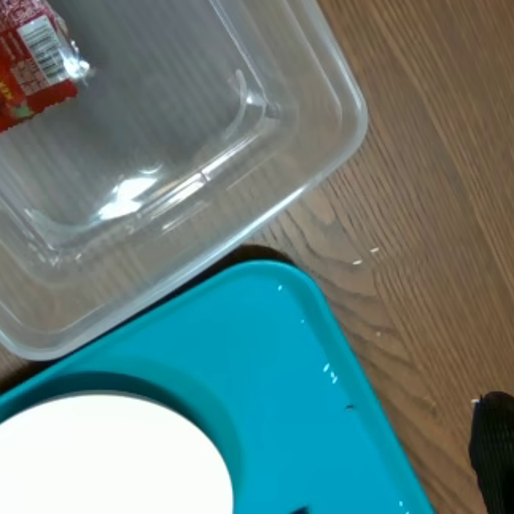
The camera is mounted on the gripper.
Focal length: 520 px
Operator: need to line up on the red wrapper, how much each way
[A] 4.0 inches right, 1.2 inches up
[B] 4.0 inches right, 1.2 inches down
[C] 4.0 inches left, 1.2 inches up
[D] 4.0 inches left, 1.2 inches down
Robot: C
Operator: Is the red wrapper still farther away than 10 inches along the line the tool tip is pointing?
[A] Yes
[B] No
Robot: B
